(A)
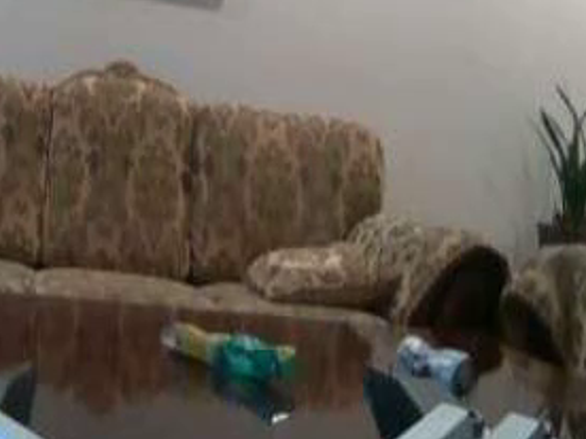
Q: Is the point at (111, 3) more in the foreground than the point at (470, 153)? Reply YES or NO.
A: YES.
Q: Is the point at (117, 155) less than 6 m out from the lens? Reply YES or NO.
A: YES.
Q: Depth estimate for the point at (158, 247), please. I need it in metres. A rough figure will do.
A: 2.5 m.
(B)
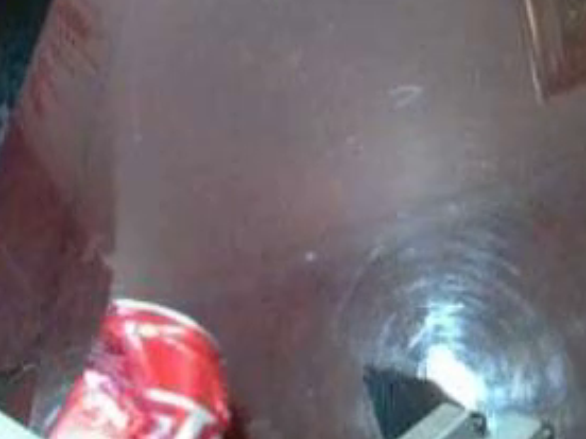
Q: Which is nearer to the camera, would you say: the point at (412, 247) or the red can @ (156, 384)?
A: The red can @ (156, 384).
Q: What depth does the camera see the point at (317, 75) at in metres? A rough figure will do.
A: 0.4 m.
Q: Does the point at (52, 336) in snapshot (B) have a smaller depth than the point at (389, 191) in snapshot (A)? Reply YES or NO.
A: YES.
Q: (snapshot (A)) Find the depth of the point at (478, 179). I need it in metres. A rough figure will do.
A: 3.3 m.
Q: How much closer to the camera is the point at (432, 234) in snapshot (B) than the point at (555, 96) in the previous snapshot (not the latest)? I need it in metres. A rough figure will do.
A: 3.1 m.
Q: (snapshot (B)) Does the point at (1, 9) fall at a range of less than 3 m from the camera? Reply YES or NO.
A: YES.
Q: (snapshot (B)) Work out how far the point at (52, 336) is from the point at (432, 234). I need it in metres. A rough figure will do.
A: 0.2 m.
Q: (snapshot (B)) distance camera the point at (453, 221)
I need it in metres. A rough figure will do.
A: 0.3 m.
